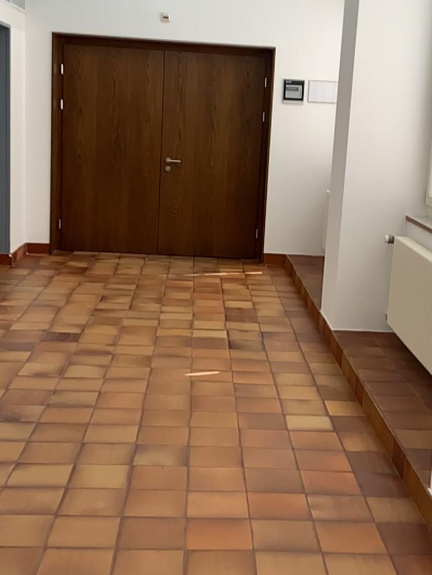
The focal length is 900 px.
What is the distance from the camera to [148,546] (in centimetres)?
328

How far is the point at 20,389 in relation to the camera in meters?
4.89

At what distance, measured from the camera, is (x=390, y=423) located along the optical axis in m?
4.55

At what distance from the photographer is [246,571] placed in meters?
3.12

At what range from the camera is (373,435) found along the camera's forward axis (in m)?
4.42

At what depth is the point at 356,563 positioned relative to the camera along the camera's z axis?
3.21 meters

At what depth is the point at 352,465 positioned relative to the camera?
13.4 ft

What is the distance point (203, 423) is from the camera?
14.9 ft

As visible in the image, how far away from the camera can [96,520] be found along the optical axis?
3.46 meters
